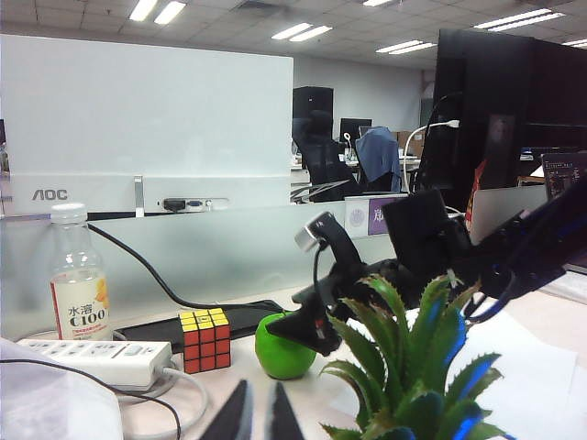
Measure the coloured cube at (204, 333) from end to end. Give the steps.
Physical size ≈ 7.6 cm
Opposite edges: (203, 310), (208, 369)
Apparent size = √((208 − 203)² + (369 − 310)²) = 59 px
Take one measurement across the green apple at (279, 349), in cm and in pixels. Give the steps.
Physical size ≈ 7.8 cm
Opposite edges: (259, 324), (301, 375)
Apparent size = √((301 − 259)² + (375 − 324)²) = 66 px
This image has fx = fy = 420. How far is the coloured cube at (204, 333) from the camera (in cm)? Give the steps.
Distance from the camera = focal length × physical size / apparent size = 420 × 7.6 / 59 = 54.1 cm
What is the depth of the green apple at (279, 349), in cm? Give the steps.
Distance from the camera = focal length × physical size / apparent size = 420 × 7.8 / 66 = 49.6 cm
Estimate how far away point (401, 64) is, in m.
6.06
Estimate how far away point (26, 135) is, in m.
0.76
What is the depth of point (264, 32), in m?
5.77
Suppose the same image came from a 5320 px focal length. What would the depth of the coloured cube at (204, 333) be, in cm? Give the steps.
Distance from the camera = focal length × physical size / apparent size = 5320 × 7.6 / 59 = 685.3 cm
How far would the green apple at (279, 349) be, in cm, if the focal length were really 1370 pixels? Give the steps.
Distance from the camera = focal length × physical size / apparent size = 1370 × 7.8 / 66 = 161.9 cm
